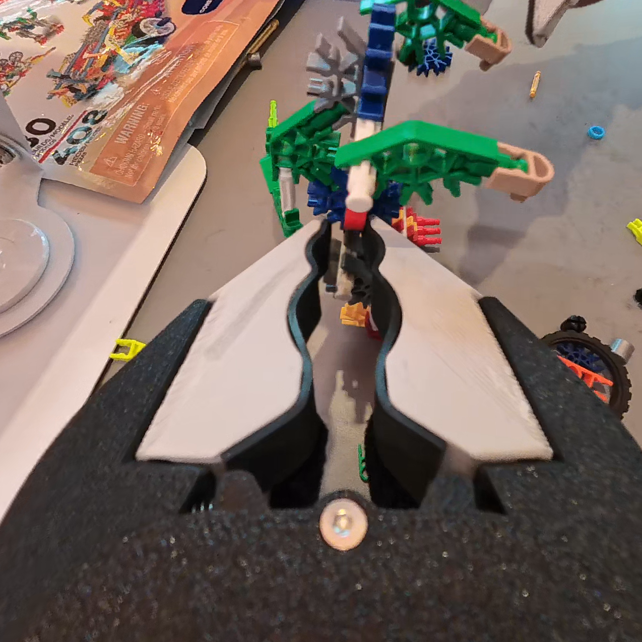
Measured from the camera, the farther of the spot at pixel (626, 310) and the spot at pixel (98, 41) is the spot at pixel (98, 41).
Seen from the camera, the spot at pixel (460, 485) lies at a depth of 0.06m.
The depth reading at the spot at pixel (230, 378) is 0.08m.
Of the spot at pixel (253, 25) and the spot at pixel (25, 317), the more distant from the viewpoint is the spot at pixel (253, 25).
